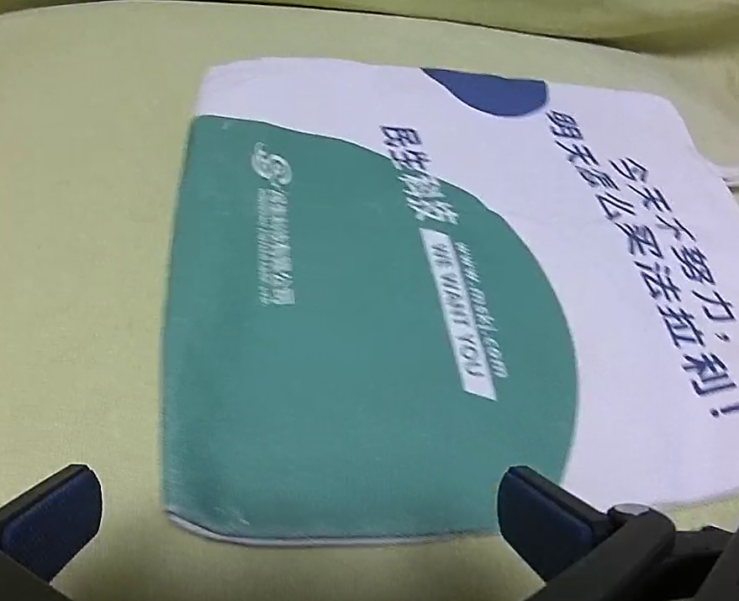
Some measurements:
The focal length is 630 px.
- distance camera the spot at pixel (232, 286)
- 0.26 m
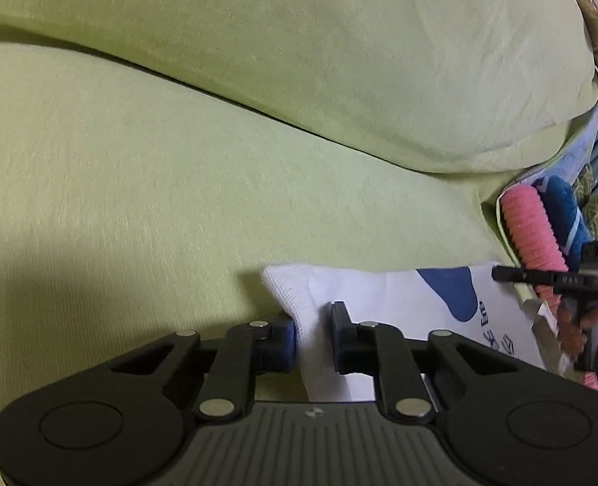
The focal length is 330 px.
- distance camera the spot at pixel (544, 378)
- 0.06 m
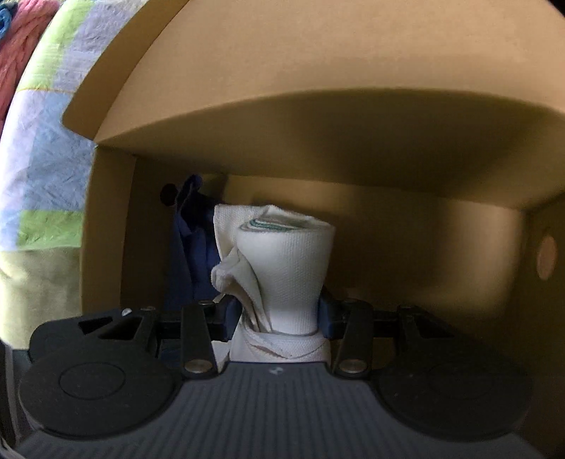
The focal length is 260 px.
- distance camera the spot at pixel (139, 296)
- 0.25 m
